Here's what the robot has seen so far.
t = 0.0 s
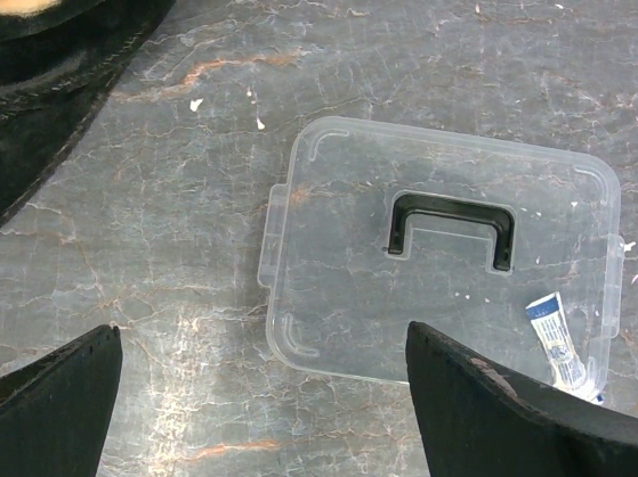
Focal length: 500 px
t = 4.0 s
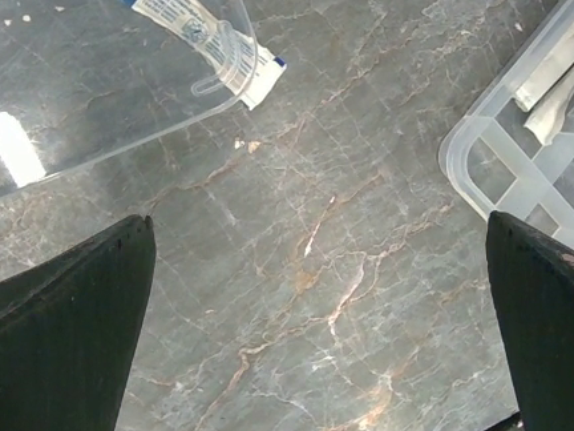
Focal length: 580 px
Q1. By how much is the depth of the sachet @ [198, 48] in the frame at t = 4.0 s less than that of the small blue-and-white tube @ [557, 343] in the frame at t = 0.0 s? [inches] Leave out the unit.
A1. 2.6

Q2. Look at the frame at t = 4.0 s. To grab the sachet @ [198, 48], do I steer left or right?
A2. left

